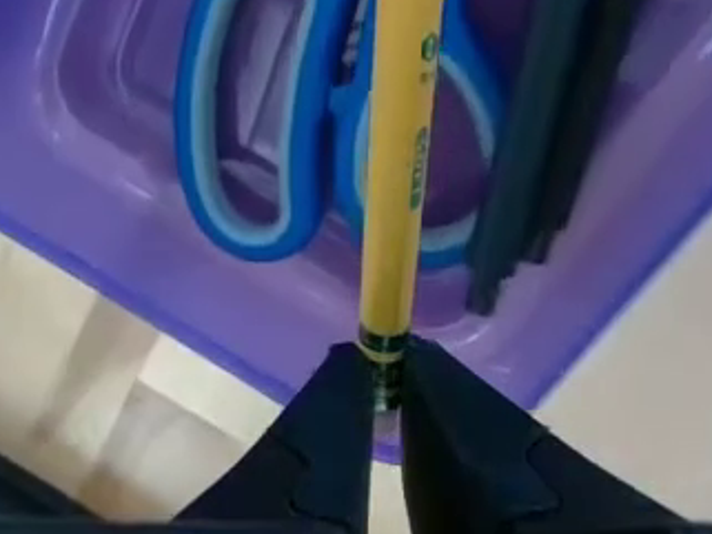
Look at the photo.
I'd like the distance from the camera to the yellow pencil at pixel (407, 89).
8.4cm
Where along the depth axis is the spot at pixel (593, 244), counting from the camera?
17.0cm
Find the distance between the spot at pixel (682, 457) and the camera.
18.6cm
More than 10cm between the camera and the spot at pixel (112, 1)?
Yes
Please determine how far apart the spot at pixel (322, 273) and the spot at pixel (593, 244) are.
6.3cm
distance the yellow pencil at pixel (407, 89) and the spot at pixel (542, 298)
10.4cm
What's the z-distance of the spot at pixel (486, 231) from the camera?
16.0cm
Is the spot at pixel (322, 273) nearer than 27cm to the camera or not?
Yes
